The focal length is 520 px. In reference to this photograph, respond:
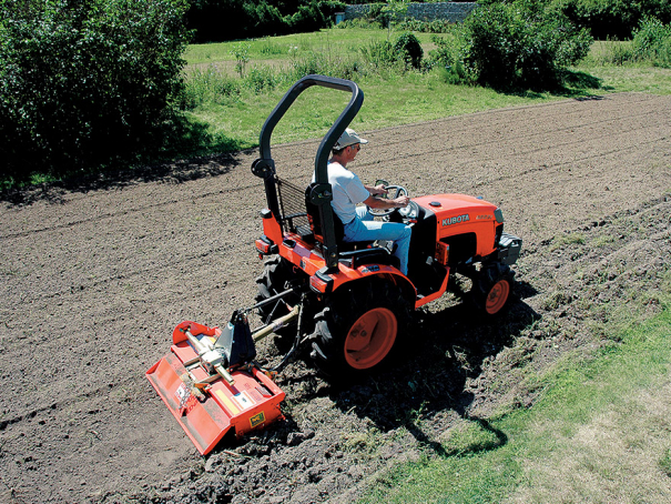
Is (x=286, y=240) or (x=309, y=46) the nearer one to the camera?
(x=286, y=240)

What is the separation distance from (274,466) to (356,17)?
44.7 meters

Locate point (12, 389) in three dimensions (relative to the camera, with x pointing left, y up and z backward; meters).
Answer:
(2.92, -1.24, -4.71)

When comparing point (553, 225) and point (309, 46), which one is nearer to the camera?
point (553, 225)

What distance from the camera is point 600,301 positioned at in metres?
5.82

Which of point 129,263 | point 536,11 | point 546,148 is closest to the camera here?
point 129,263

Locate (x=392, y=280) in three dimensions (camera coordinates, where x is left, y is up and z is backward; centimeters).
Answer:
(-50, -25, -456)

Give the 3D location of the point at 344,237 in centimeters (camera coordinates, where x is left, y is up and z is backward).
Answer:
(-8, 13, -450)

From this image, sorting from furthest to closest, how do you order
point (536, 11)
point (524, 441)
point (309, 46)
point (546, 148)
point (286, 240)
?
1. point (309, 46)
2. point (536, 11)
3. point (546, 148)
4. point (286, 240)
5. point (524, 441)

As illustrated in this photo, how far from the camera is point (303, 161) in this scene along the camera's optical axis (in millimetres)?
10633

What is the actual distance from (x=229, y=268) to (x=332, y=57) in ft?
49.3

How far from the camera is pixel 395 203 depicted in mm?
4535

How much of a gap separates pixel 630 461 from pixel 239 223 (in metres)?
5.86

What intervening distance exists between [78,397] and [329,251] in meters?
2.64

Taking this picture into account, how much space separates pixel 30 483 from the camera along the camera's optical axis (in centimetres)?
382

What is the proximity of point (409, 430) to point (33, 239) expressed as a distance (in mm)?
6186

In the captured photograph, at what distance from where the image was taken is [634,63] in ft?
69.7

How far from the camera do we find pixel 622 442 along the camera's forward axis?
3.94 m

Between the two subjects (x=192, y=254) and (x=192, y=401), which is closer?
(x=192, y=401)

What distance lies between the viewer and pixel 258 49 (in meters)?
27.1

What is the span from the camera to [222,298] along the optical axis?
239 inches

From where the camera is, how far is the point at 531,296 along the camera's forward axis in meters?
5.98

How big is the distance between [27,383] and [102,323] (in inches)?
39.7
